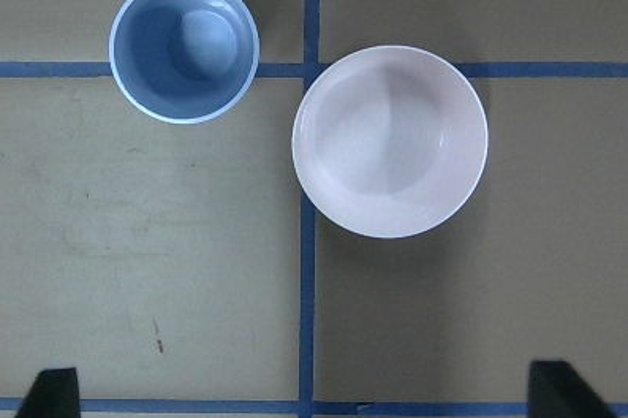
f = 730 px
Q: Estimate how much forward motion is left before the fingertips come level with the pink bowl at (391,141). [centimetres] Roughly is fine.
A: 33cm.
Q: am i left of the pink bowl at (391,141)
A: Yep.
